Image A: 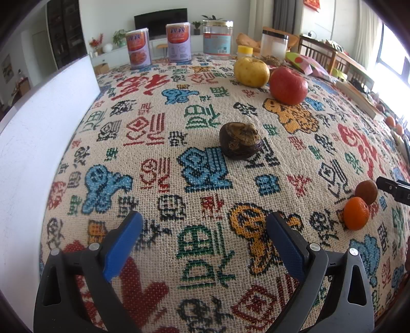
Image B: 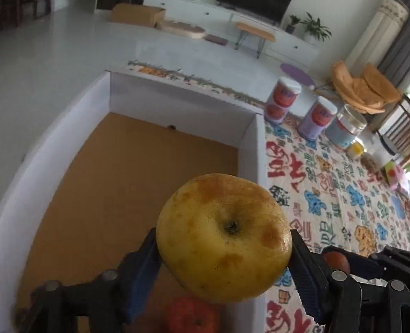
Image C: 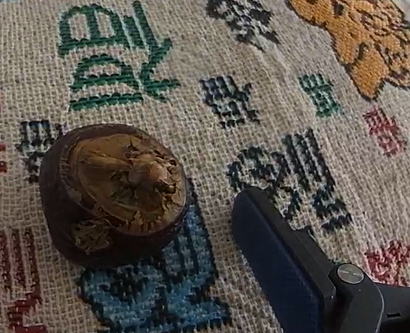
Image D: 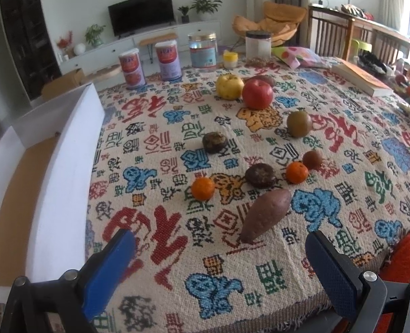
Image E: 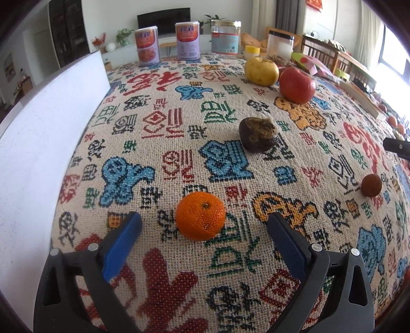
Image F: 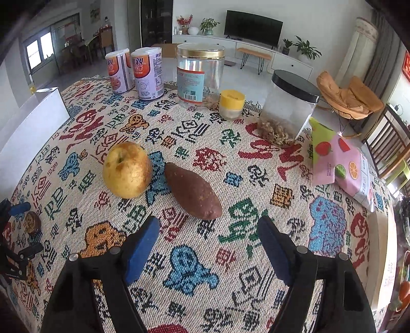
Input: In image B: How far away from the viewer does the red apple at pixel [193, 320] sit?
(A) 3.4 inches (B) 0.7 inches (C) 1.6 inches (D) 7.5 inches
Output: (D) 7.5 inches
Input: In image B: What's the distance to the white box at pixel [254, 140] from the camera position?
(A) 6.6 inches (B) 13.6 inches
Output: (B) 13.6 inches
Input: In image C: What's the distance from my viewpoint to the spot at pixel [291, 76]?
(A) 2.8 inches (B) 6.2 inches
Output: (B) 6.2 inches
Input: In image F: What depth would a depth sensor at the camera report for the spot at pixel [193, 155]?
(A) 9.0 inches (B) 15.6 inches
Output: (A) 9.0 inches
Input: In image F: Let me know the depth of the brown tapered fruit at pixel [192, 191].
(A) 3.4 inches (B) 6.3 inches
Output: (B) 6.3 inches
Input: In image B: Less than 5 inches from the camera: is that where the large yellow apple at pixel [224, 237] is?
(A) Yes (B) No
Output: (A) Yes
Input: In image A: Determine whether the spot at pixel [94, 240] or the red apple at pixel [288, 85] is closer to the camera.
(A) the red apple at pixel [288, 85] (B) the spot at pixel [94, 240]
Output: (B) the spot at pixel [94, 240]
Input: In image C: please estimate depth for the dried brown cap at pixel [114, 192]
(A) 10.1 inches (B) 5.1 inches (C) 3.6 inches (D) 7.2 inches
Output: (C) 3.6 inches
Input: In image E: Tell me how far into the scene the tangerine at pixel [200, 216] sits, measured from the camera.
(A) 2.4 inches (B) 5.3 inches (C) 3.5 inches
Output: (C) 3.5 inches
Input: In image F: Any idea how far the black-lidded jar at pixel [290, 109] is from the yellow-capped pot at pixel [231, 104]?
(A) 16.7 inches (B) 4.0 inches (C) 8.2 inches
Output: (B) 4.0 inches
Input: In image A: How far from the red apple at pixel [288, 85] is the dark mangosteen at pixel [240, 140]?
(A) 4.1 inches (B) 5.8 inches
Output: (B) 5.8 inches
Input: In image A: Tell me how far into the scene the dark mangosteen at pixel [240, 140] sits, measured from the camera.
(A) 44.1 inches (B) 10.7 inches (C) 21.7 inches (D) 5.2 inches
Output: (D) 5.2 inches
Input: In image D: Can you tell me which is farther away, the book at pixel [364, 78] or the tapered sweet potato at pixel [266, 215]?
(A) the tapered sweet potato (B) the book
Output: (B) the book
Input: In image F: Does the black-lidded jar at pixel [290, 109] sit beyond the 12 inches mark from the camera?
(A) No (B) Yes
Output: (A) No
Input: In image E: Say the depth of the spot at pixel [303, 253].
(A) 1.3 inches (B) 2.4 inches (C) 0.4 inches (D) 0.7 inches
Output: (B) 2.4 inches
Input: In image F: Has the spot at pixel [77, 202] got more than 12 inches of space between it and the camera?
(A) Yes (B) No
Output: (B) No
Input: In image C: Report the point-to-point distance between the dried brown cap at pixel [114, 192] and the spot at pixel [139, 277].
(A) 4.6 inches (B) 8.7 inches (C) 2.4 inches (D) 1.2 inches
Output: (D) 1.2 inches
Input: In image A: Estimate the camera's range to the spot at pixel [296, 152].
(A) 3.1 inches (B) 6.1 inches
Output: (B) 6.1 inches
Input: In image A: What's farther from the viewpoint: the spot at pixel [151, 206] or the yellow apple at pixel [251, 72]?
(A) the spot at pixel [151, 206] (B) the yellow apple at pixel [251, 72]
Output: (B) the yellow apple at pixel [251, 72]
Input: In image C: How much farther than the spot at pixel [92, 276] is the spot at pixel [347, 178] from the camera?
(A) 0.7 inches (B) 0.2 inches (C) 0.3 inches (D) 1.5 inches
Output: (D) 1.5 inches
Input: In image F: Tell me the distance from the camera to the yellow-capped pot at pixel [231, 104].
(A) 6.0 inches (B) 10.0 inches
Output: (B) 10.0 inches
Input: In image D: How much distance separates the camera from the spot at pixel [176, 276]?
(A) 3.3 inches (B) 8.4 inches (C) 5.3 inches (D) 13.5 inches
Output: (B) 8.4 inches
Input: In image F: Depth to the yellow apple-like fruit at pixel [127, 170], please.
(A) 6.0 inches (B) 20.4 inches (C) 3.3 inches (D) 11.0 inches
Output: (A) 6.0 inches
